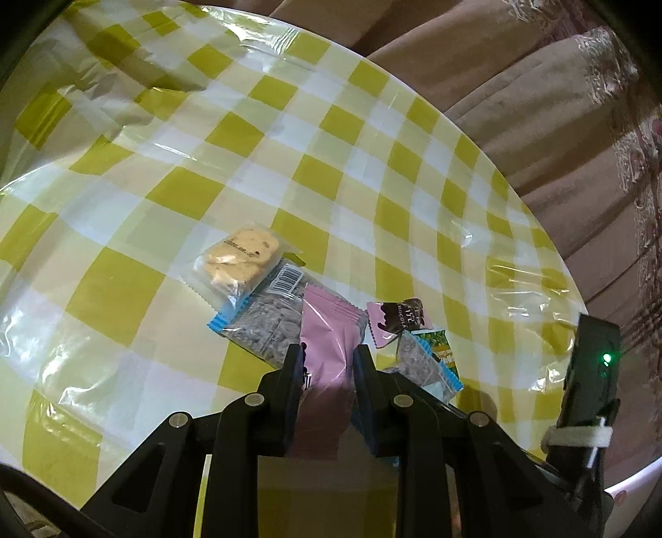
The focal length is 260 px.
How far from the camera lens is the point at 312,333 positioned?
4.64 inches

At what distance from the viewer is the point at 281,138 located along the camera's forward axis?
280 millimetres

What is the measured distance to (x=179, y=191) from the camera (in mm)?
183

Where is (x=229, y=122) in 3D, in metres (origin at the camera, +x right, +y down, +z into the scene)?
(-0.116, -0.195, 0.243)

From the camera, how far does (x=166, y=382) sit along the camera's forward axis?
4.52 inches

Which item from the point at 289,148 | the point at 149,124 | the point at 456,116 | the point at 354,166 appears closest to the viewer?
the point at 149,124

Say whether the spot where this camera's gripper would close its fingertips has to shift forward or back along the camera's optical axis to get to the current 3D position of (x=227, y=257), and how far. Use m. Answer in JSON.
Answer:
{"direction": "forward", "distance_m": 0.028}

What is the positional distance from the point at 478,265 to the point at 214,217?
1.283 ft

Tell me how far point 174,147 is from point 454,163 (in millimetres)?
431

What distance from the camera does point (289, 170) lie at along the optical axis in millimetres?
267

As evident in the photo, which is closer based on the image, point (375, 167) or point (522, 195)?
point (375, 167)

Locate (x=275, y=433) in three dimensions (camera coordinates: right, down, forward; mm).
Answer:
(-15, 44, 66)

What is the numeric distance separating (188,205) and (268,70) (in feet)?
0.882

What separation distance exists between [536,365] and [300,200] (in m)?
0.425

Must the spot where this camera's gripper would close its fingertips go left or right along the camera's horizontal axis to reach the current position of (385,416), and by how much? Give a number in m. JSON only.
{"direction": "right", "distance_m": 0.019}

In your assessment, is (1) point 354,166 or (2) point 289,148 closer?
(2) point 289,148

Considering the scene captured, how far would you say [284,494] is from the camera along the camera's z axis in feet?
0.363

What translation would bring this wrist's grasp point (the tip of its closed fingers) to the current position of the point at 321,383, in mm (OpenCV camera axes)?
(-2, 10, -20)

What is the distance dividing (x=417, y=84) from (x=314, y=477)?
0.531 metres

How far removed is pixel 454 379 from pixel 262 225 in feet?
0.700

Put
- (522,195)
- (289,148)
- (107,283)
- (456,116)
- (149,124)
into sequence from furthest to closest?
(522,195) → (456,116) → (289,148) → (149,124) → (107,283)

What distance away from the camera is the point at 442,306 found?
29.3 centimetres

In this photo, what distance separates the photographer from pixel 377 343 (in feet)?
0.665

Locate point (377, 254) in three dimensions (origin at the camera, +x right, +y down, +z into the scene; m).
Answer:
(0.057, -0.034, 0.275)

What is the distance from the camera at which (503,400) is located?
268 mm

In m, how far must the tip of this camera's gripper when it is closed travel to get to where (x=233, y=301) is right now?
0.065

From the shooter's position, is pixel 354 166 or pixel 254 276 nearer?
pixel 254 276
